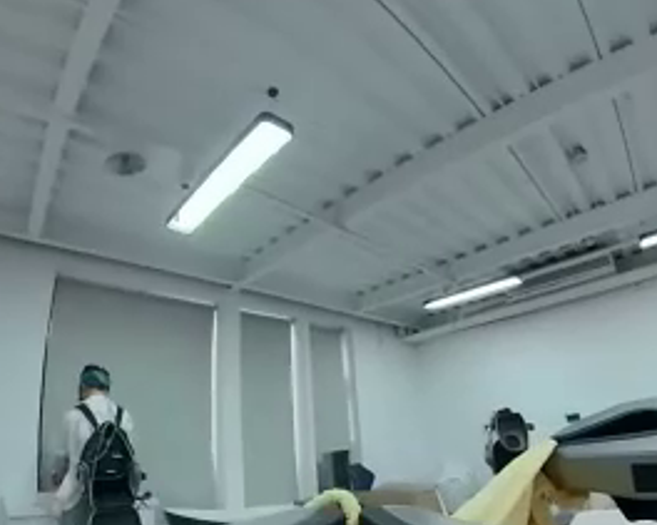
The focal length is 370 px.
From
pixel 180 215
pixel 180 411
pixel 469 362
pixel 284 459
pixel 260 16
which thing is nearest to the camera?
pixel 260 16

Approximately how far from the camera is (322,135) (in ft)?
7.649

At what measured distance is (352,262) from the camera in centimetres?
410.7

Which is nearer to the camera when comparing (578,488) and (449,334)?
(578,488)

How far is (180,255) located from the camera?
3.537 meters

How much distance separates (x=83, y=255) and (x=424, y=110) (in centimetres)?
306.4

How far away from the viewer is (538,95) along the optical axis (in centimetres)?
192.9

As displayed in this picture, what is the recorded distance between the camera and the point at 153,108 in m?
1.994

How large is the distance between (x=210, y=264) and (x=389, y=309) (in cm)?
262.3

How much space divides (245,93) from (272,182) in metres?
0.845

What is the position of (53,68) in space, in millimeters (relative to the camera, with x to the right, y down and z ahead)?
(-1385, -1017, 1621)

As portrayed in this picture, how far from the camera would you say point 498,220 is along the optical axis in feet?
11.080

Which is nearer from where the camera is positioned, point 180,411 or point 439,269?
point 180,411

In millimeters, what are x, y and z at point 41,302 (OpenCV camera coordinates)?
(-2414, 262, 2757)

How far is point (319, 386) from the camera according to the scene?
15.010 feet

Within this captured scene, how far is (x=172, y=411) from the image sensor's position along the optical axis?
3.275m

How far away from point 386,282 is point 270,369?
5.952 ft

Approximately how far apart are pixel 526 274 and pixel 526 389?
1.802 meters

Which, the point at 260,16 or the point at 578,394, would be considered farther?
the point at 578,394

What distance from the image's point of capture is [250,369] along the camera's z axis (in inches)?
157.72

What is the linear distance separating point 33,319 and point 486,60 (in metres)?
3.658

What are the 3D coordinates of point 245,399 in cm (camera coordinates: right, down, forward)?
(-91.4, 145.1, 381.6)

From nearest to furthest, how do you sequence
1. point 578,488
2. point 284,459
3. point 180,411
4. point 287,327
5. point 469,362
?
point 578,488, point 180,411, point 284,459, point 287,327, point 469,362
